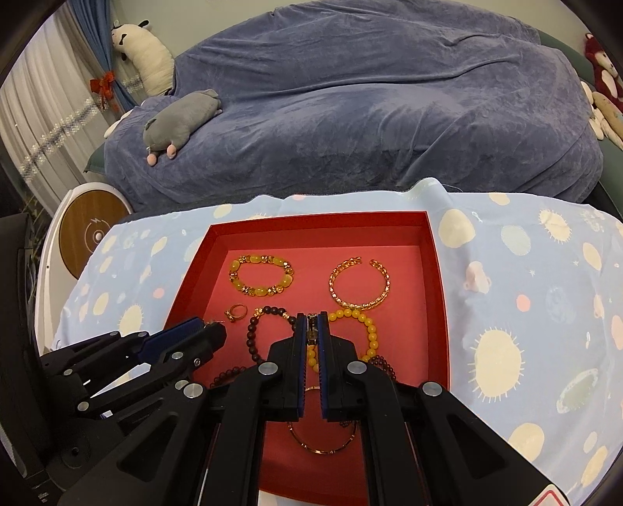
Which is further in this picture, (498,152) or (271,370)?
(498,152)

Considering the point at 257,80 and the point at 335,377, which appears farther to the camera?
the point at 257,80

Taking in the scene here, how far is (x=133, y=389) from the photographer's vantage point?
0.069 metres

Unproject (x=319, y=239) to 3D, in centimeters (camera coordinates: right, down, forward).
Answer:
(0.7, -2.4, 26.2)

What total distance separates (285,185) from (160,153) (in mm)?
625

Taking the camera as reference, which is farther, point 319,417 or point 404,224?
point 404,224

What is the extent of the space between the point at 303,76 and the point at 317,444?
1.175m

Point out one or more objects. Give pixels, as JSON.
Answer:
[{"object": "cloth", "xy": [525, 311]}]

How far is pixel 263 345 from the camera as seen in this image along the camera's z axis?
217mm

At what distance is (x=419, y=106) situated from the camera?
570mm

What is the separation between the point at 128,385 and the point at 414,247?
262 millimetres

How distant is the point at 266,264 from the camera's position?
275mm

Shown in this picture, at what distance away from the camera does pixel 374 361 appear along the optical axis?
0.180 metres

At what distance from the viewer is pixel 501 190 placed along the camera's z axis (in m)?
0.599

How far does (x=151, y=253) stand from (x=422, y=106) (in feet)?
2.629

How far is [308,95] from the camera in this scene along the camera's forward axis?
2.637 ft

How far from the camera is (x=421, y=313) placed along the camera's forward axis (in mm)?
199

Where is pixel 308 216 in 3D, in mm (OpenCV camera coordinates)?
(-5, -45, 239)
